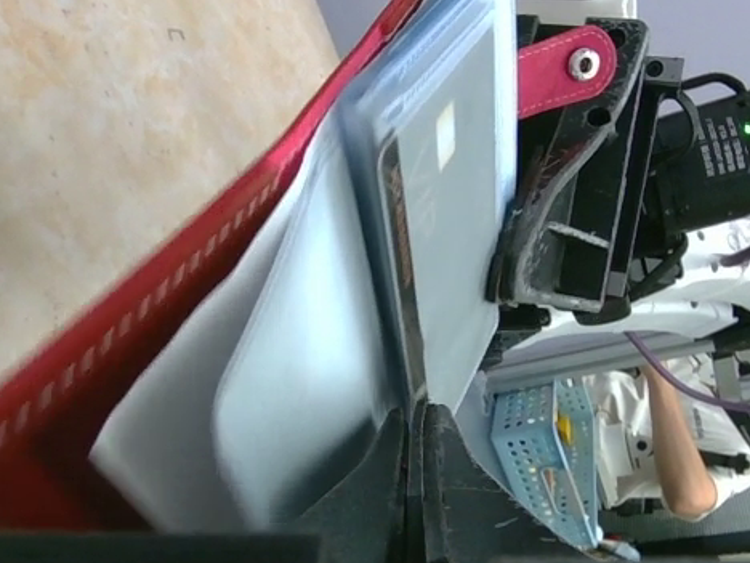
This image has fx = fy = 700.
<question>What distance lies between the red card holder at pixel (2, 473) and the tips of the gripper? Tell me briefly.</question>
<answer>The red card holder is 85mm away.</answer>
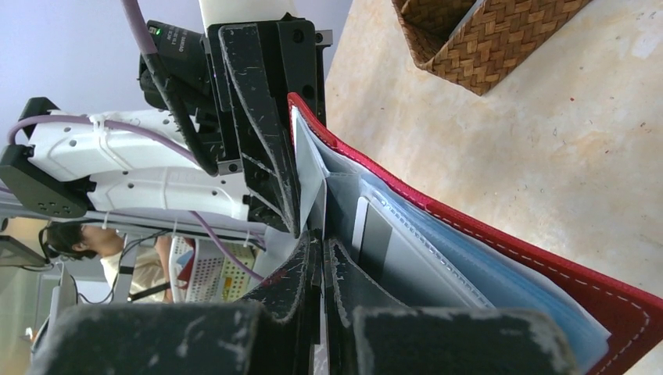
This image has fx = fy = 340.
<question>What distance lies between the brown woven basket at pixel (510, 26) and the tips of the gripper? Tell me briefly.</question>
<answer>The brown woven basket is 237mm away.</answer>
